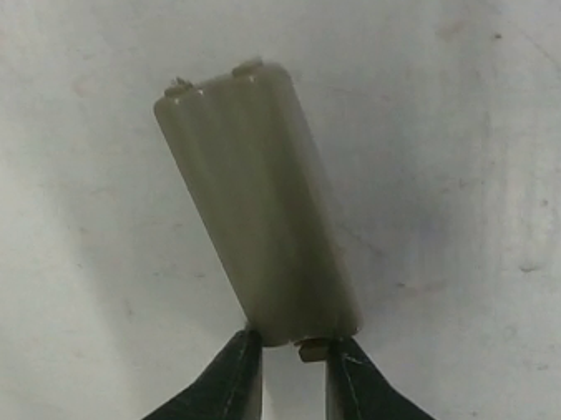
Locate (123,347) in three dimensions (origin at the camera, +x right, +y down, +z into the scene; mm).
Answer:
(-38, 34, 158)

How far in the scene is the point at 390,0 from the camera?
107mm

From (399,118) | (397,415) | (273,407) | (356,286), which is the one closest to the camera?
(397,415)

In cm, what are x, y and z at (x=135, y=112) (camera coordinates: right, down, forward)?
(-2.7, -1.8, 12.5)

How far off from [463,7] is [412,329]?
0.069m

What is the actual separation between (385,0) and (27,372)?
0.127 m

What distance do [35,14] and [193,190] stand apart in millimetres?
41

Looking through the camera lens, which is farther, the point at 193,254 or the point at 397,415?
the point at 193,254

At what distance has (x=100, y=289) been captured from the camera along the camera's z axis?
0.489ft

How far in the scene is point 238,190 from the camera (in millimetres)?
125

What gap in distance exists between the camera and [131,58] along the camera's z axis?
11.9 cm

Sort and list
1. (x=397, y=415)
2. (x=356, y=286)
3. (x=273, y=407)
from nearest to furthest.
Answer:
(x=397, y=415), (x=356, y=286), (x=273, y=407)

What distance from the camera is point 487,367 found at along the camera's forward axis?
0.474 feet

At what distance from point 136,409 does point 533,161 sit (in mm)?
115

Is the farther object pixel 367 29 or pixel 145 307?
pixel 145 307

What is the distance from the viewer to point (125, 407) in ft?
0.557

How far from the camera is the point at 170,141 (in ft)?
0.409

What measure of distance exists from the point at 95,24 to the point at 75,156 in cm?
2.7

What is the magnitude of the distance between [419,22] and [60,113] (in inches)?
2.68

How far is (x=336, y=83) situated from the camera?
0.116m

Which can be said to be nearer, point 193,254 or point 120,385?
point 193,254

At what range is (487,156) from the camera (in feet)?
0.389

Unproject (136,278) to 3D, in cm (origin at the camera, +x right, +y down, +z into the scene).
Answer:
(-3.2, 1.5, 14.6)
